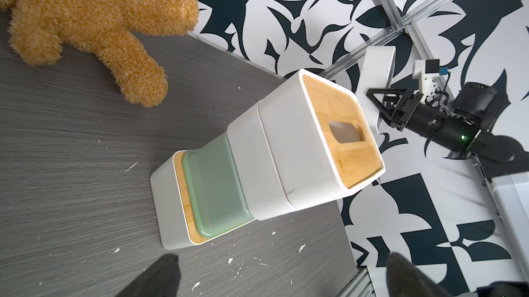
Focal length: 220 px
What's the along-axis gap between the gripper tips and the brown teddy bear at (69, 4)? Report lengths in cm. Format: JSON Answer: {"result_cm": 28.9}
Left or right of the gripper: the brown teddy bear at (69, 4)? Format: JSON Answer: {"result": "left"}
